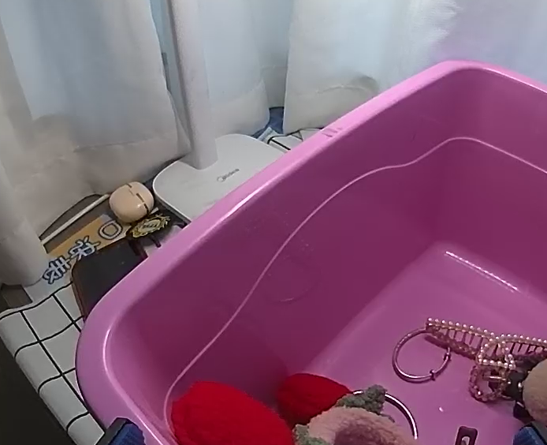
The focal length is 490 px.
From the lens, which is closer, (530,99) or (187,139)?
(530,99)

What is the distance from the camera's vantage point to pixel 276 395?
0.32 meters

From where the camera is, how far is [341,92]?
543 millimetres

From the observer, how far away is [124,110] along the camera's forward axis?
0.47 metres

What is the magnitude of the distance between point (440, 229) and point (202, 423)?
0.31 m

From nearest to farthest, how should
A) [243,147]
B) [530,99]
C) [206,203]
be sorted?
[530,99] → [206,203] → [243,147]

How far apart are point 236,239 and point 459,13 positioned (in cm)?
23.2

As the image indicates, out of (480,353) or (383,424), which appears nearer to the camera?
(383,424)

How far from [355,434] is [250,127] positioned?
0.41 meters

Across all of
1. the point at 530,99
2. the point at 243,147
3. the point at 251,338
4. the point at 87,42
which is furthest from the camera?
the point at 243,147

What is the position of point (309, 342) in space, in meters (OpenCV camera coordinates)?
(0.025, 0.085, 0.339)

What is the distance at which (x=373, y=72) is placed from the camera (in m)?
0.52

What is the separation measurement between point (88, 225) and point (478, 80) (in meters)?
0.41

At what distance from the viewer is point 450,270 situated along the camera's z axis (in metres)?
0.42

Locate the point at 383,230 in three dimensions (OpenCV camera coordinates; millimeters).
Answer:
(82, 6, 356)

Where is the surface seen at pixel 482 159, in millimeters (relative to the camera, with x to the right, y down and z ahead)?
(169, -55, 371)

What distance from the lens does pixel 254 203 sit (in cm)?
23.8

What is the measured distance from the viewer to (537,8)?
12.47 inches

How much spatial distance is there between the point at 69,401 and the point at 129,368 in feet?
0.69

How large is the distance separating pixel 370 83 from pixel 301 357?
13.12 inches

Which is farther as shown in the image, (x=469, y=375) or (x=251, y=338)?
(x=469, y=375)

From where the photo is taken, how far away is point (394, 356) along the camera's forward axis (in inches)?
14.23

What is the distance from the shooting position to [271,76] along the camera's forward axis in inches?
22.75
